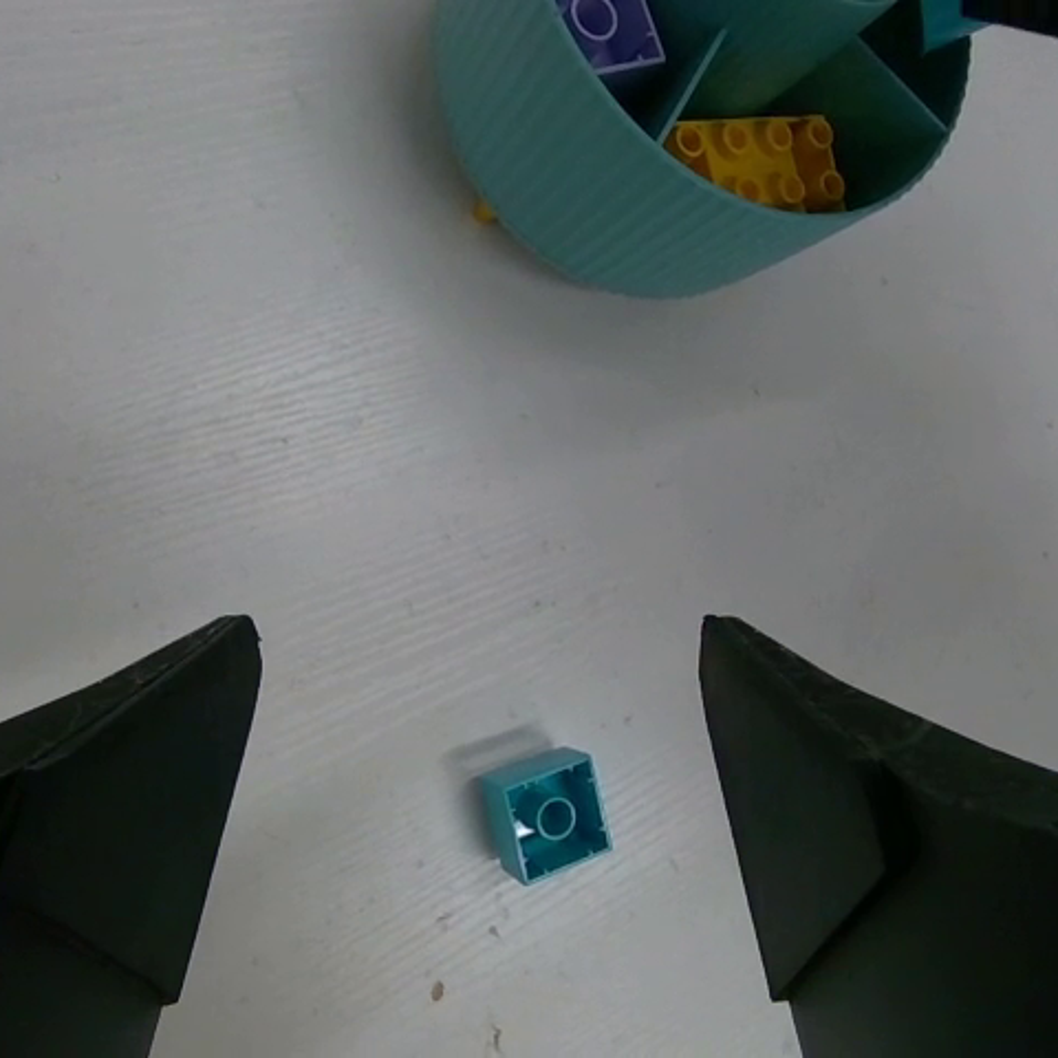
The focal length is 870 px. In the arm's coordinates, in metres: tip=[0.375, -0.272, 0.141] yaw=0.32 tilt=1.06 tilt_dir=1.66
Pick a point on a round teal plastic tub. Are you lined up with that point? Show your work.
Round teal plastic tub: pixel (571, 175)
Spot straight below the gripper: (332, 643)
Gap right in the image ≈ 0.046 m
Gap up in the image ≈ 0.122 m
Image right, in the arm's axes = (cos(yaw), sin(yaw)) = (cos(0.32), sin(0.32)) = (0.949, 0.315)
Image up, in the arm's axes = (-sin(yaw), cos(yaw)) = (-0.315, 0.949)
Move = gap right × image right + gap up × image up = 0.046 × (0.949, 0.315) + 0.122 × (-0.315, 0.949) = (0.005, 0.130) m
New position = tip + move = (0.375, -0.272) + (0.005, 0.130) = (0.380, -0.142) m
Distance to move = √(0.005² + 0.130²) = 0.130 m
Lined up (within 0.02 m)? 0.130 ≥ 0.02, so no
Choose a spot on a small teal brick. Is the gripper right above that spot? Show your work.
Small teal brick: pixel (547, 821)
Spot straight below the gripper: (332, 643)
Gap right in the image ≈ 0.068 m
Gap up in the image ≈ -0.056 m
Image right, in the arm's axes = (cos(yaw), sin(yaw)) = (cos(0.32), sin(0.32)) = (0.949, 0.315)
Image up, in the arm's axes = (-sin(yaw), cos(yaw)) = (-0.315, 0.949)
Move = gap right × image right + gap up × image up = 0.068 × (0.949, 0.315) + (-0.056) × (-0.315, 0.949) = (0.082, -0.032) m
New position = tip + move = (0.375, -0.272) + (0.082, -0.032) = (0.457, -0.304) m
Distance to move = √(0.082² + (-0.032)²) = 0.088 m
Lined up (within 0.02 m)? 0.088 ≥ 0.02, so no
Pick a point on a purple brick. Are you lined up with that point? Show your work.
Purple brick: pixel (620, 45)
Spot straight below the gripper: (332, 643)
Gap right in the image ≈ 0.054 m
Gap up in the image ≈ 0.155 m
Image right, in the arm's axes = (cos(yaw), sin(yaw)) = (cos(0.32), sin(0.32)) = (0.949, 0.315)
Image up, in the arm's axes = (-sin(yaw), cos(yaw)) = (-0.315, 0.949)
Move = gap right × image right + gap up × image up = 0.054 × (0.949, 0.315) + 0.155 × (-0.315, 0.949) = (0.002, 0.164) m
New position = tip + move = (0.375, -0.272) + (0.002, 0.164) = (0.377, -0.108) m
Distance to move = √(0.002² + 0.164²) = 0.164 m
Lined up (within 0.02 m)? 0.164 ≥ 0.02, so no
